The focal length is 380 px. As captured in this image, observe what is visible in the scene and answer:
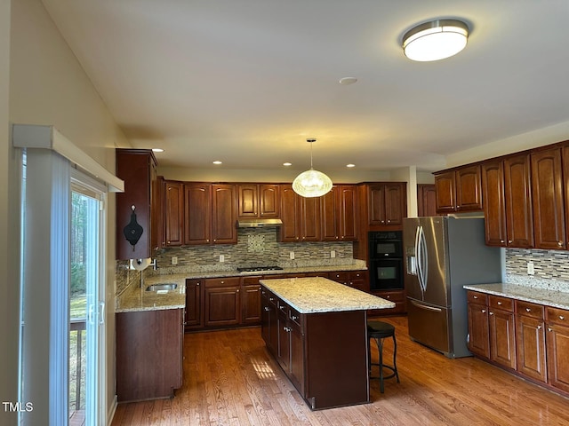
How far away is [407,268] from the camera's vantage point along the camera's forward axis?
521cm

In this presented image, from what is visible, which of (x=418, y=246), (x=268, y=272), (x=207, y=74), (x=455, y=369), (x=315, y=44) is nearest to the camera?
(x=315, y=44)

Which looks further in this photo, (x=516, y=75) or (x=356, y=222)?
(x=356, y=222)

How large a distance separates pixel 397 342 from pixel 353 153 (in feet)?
8.64

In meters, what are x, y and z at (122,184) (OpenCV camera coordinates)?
(-1.30, -0.23, 3.08)

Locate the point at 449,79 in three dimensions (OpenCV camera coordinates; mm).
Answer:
(1147, -930, 2670)

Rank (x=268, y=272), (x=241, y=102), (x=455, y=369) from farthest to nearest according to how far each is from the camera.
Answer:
(x=268, y=272) → (x=455, y=369) → (x=241, y=102)

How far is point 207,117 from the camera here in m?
3.48

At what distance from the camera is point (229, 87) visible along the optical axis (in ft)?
9.02

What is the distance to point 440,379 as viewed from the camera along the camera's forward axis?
3863 millimetres

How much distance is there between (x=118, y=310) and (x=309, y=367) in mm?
1759

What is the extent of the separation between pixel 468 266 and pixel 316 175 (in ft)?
7.14

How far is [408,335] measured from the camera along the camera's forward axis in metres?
5.40

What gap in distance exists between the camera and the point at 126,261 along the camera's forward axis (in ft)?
13.6

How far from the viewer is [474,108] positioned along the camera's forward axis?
337 centimetres

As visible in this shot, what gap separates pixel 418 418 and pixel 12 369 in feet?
9.38

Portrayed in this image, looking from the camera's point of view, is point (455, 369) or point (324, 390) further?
point (455, 369)

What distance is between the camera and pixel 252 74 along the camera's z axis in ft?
8.34

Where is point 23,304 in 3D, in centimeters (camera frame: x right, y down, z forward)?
(-104, 37, 154)

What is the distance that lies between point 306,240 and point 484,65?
443cm

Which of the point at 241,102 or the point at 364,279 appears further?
the point at 364,279

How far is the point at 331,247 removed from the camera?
6969mm

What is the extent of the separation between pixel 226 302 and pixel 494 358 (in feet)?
12.0
